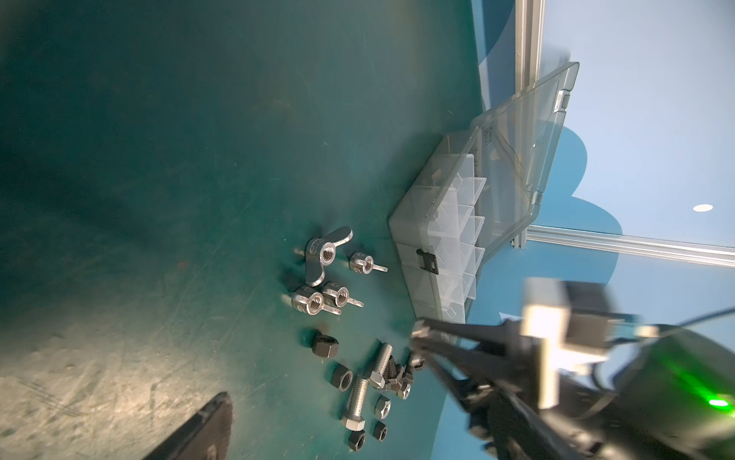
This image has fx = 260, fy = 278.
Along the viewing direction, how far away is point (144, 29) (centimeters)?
About 10.6 centimeters.

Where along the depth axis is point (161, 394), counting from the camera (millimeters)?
About 135 millimeters.

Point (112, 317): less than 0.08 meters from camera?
No.

